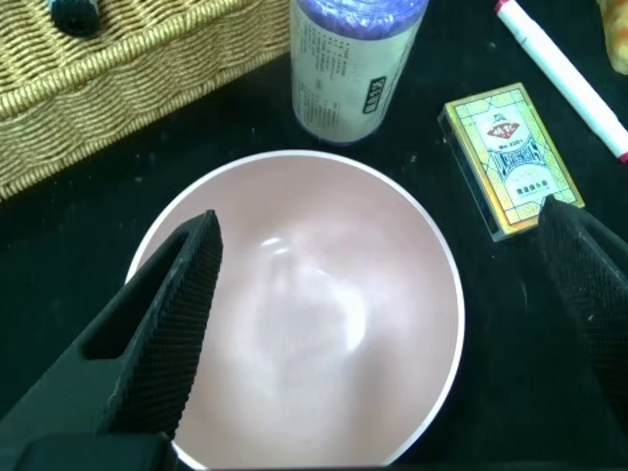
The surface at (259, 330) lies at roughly 25 centimetres from the camera.
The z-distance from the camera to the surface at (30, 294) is 26 centimetres.
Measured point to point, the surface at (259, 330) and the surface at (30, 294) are 13 centimetres apart.
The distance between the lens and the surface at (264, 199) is 23 centimetres.
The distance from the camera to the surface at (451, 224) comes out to 28 centimetres.
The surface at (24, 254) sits 26 centimetres from the camera.
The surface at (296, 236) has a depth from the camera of 25 centimetres.
